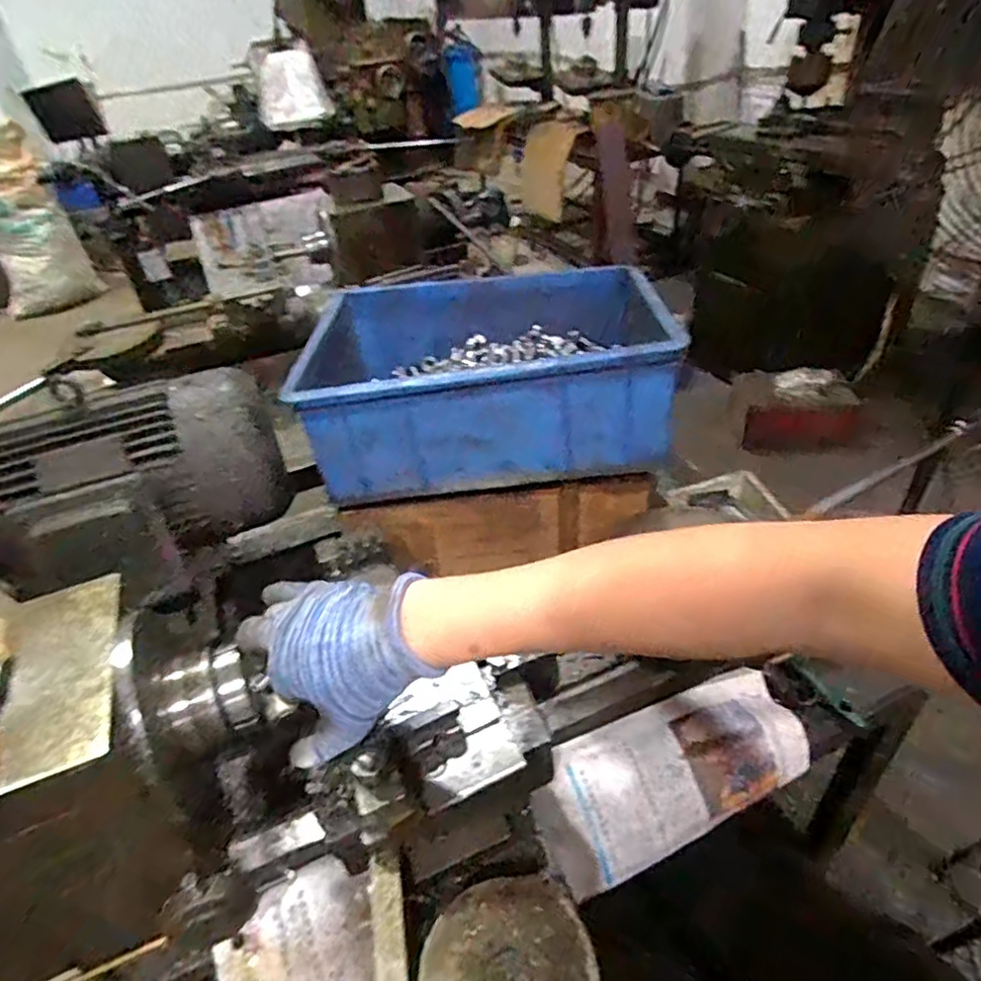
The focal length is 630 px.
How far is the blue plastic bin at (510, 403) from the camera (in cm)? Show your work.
Edge pixels: (281, 400), (685, 354)
Physical size ≈ 49.2 cm
Apparent size = sqrt((685 - 281)^2 + (400 - 354)^2) = 407 px
Depth = focal length * physical size / apparent size = 630 * 49.2 / 407 = 76.2 cm
